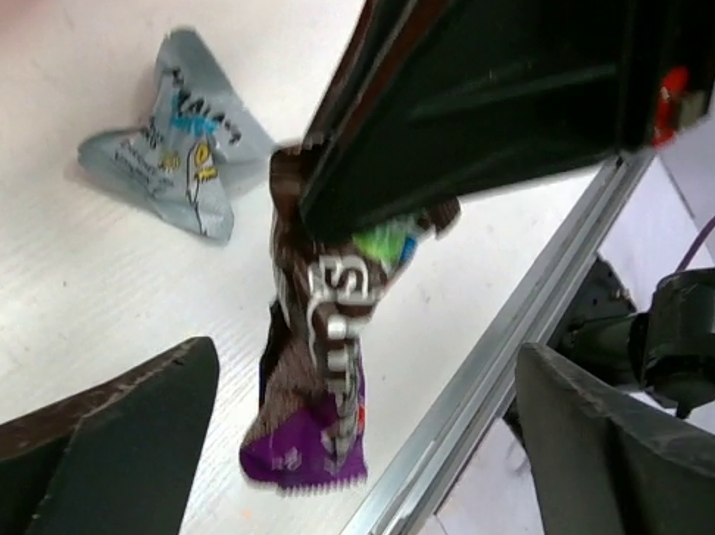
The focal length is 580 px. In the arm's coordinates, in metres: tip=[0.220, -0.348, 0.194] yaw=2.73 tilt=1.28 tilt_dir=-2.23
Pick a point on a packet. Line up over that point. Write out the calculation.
Packet: pixel (311, 372)
Spot straight below the gripper: (363, 354)
Offset right in the image ≈ -0.010 m
Offset up in the image ≈ -0.004 m
Image right, in the arm's axes = (cos(yaw), sin(yaw)) = (cos(2.73), sin(2.73)) = (-0.916, 0.400)
Image up, in the arm's axes = (-sin(yaw), cos(yaw)) = (-0.400, -0.916)
Move = offset right × image right + offset up × image up = -0.010 × (-0.916, 0.400) + (-0.004) × (-0.400, -0.916) = (0.011, 0.000) m
Goal = tip + move = (0.220, -0.348) + (0.011, 0.000) = (0.231, -0.348) m
Distance to move = √(0.011² + 0.000²) = 0.011 m
Lined up before moving (within 0.02 m)? 0.011 < 0.02, so yes
